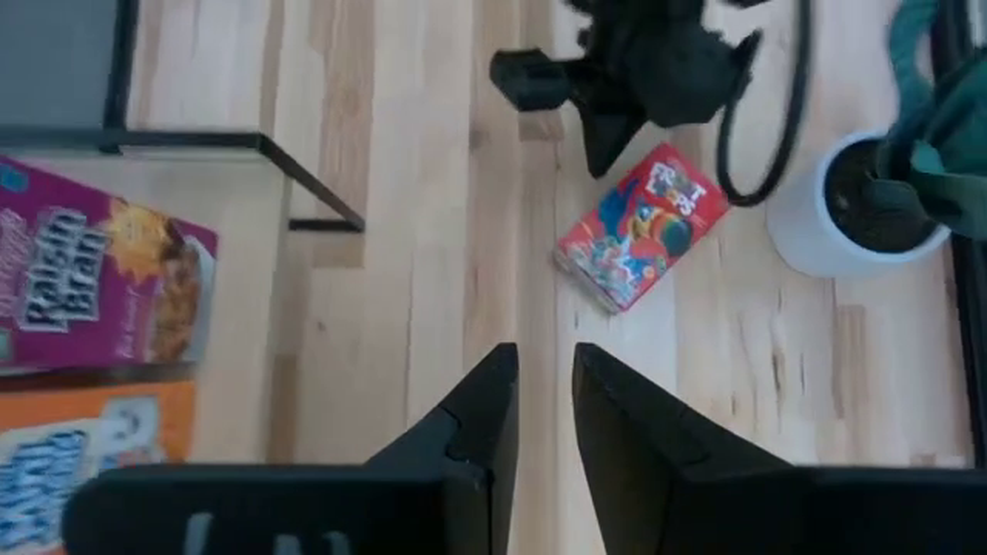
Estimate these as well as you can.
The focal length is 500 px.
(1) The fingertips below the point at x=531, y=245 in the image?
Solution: Yes.
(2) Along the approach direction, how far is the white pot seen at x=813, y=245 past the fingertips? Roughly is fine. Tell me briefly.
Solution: About 264 mm along the axis.
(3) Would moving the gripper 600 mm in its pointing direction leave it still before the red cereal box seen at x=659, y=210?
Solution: no
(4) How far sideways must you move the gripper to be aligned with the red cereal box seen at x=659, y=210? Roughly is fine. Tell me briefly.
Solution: 115 mm to the right, approximately.
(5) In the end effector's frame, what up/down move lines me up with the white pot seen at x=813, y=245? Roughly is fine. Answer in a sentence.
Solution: Shift 52 mm down.
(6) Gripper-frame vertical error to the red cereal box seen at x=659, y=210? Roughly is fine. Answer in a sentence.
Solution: It's 31 mm down in the gripper's frame.
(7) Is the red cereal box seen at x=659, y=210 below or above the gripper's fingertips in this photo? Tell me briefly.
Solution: The red cereal box seen at x=659, y=210 appears above the gripper's fingertips in the photo.
